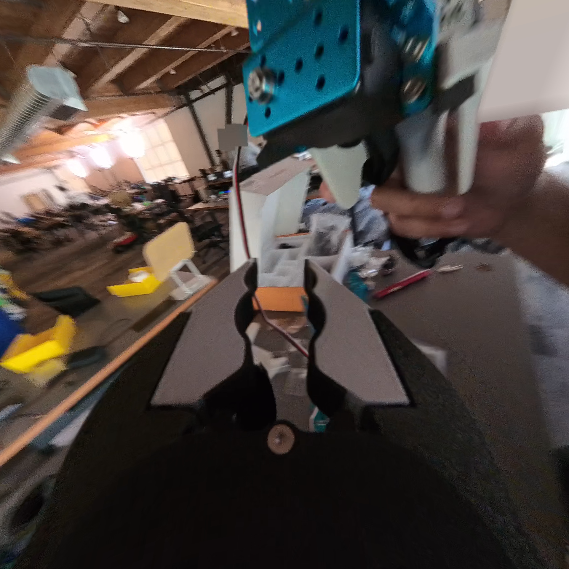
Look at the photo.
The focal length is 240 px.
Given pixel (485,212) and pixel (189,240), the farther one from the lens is pixel (189,240).
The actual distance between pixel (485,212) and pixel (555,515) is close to 356 mm.
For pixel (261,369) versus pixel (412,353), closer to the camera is pixel (412,353).
